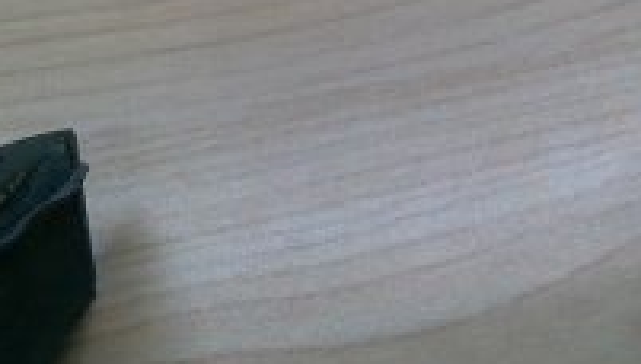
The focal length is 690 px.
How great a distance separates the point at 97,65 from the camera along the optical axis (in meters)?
0.114

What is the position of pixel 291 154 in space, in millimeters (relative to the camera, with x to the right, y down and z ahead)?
(-4, -4, 107)

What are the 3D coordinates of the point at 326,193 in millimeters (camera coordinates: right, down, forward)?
(1, 2, 104)

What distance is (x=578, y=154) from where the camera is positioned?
104 mm

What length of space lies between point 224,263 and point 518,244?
42 millimetres

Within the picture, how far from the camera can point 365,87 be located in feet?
0.361

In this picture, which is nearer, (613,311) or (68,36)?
(613,311)

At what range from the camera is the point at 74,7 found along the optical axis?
0.119 meters

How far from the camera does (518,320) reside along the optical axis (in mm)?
96

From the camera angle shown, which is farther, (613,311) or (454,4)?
(454,4)

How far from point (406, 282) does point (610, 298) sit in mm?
29

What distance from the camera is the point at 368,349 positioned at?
0.095m

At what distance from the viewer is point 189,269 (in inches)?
3.97

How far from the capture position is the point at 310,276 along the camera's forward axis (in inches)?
3.92

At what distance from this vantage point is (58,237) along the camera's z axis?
0.259ft

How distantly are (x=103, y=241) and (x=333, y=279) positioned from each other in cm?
3.4

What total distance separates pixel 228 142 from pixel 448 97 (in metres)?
0.035

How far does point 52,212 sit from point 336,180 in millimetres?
42

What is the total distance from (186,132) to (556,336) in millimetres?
62

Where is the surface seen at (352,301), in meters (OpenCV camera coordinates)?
(0.005, 0.017, 0.098)
